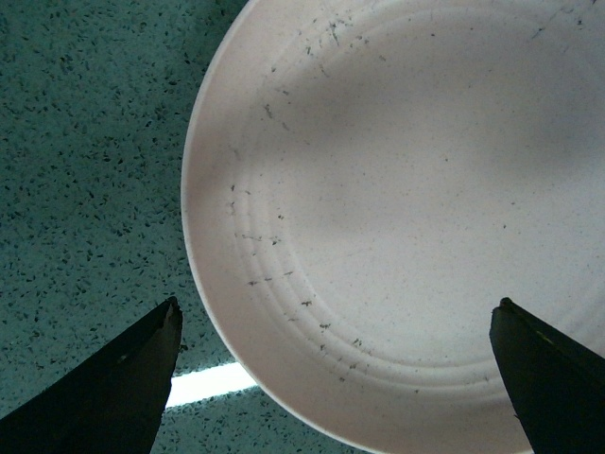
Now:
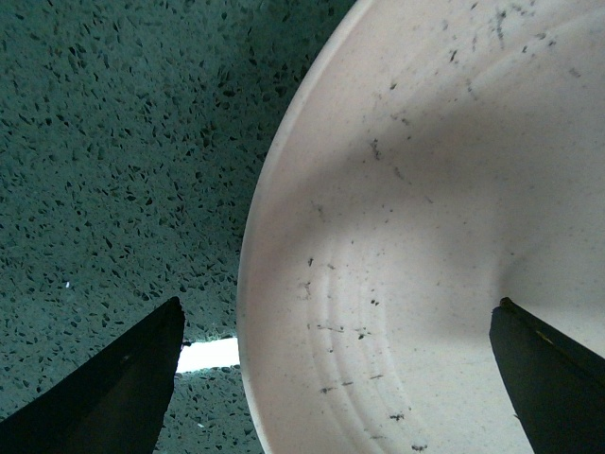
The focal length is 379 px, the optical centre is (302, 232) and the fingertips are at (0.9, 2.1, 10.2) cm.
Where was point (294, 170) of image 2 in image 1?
[212, 121]
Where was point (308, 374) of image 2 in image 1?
[238, 269]
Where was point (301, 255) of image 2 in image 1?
[225, 182]
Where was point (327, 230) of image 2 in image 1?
[242, 166]
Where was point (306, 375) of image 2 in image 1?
[236, 270]
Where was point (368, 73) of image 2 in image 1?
[254, 61]
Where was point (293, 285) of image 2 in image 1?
[222, 204]
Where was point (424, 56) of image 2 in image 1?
[290, 51]
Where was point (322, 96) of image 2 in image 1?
[226, 73]
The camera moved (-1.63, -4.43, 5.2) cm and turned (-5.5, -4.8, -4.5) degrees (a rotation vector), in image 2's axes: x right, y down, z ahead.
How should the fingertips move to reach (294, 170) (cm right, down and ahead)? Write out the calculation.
In image 1: (212, 121)
Lens distortion: small
Corrected for the turn = (212, 121) rotated by (5.5, 4.8, 4.5) degrees = (253, 77)
Disparity in y = 77 - 170 = -93 px
Pixels from centre = 77 - 232 = -155 px
Depth = (focal length * move down - pixels from centre * move ahead) / disparity = (379 * (-4.43) - (-155) * 5.2) / (-93) = (-1678.97 - (-806)) / (-93) = -872.97 / (-93) = 9.4 cm
Right of the camera = (x - centre x) * depth / focal length = (294 - 302) * 9.4 / 379 = -0.2 cm
Down from the camera = (y - centre y) * depth / focal length = (170 - 232) * 9.4 / 379 = -1.5 cm
Offset = (right, down, depth) - fingertips = (-0.2, -1.5, 9.4) - (0.9, 2.1, 10.2) = (-1.1, -3.6, -0.8) cm
Between the fingers? no
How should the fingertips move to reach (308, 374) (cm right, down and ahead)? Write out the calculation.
In image 1: (238, 269)
Lens distortion: small
Corrected for the turn = (238, 269) rotated by (5.5, 4.8, 4.5) degrees = (269, 229)
Disparity in y = 229 - 374 = -145 px
Pixels from centre = 229 - 232 = -3 px
Depth = (focal length * move down - pixels from centre * move ahead) / disparity = (379 * (-4.43) - (-3) * 5.2) / (-145) = (-1678.97 - (-15.6)) / (-145) = -1663.37 / (-145) = 11.5 cm
Right of the camera = (x - centre x) * depth / focal length = (308 - 302) * 11.5 / 379 = 0.2 cm
Down from the camera = (y - centre y) * depth / focal length = (374 - 232) * 11.5 / 379 = 4.3 cm
Offset = (right, down, depth) - fingertips = (0.2, 4.3, 11.5) - (0.9, 2.1, 10.2) = (-0.7, 2.2, 1.3) cm
Between the fingers? no
